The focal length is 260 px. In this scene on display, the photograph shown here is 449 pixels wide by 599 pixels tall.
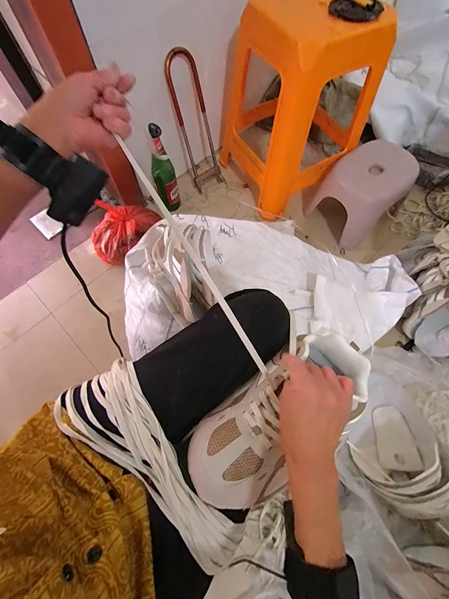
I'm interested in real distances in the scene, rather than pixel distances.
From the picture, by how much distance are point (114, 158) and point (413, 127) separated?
1096 millimetres

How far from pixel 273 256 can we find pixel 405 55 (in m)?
0.941

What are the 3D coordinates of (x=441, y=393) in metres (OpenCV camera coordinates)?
(0.537, 0.232, 0.647)

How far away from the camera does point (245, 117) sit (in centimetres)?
106.4

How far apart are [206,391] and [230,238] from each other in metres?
0.518

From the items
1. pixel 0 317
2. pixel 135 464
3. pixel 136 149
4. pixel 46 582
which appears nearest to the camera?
pixel 46 582

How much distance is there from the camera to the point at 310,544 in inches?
8.75

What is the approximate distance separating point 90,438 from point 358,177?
0.943m

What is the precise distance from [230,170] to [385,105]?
607mm

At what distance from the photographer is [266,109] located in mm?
1050

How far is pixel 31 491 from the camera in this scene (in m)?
0.258

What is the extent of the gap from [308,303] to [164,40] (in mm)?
903

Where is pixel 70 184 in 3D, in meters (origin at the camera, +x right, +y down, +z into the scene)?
(-0.155, -0.117, 0.265)

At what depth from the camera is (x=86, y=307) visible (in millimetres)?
759

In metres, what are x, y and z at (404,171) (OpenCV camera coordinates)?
(0.530, -0.377, 0.771)

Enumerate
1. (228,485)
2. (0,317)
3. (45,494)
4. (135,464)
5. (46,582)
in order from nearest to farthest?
(46,582) < (45,494) < (228,485) < (135,464) < (0,317)

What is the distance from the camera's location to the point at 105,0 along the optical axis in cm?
58.4

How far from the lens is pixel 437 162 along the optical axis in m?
0.948

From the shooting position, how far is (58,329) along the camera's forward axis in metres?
0.757

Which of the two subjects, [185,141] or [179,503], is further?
[185,141]

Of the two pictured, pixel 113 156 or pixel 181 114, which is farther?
pixel 181 114

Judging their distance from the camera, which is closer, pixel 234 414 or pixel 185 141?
pixel 234 414

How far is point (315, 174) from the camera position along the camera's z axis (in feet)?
2.792
